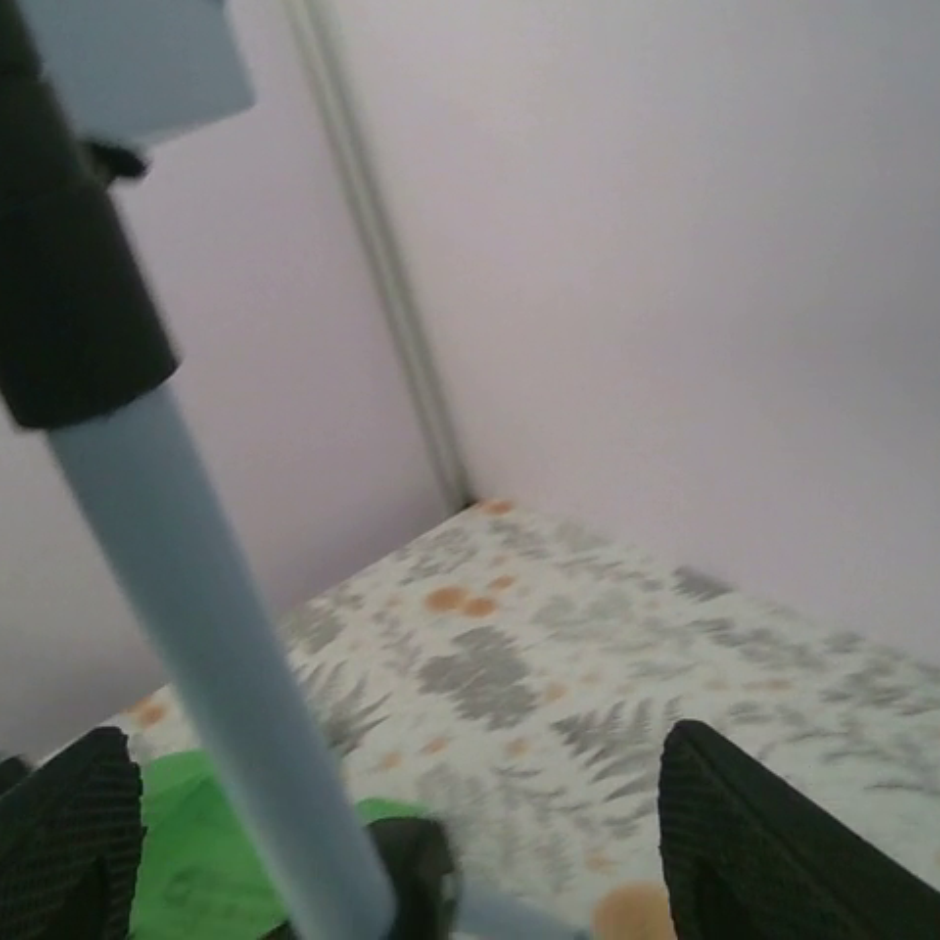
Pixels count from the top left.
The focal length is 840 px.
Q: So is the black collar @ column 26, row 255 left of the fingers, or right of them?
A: left
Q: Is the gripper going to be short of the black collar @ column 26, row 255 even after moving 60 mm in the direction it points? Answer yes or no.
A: no
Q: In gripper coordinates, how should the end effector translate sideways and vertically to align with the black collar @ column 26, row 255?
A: left: 45 mm; up: 53 mm
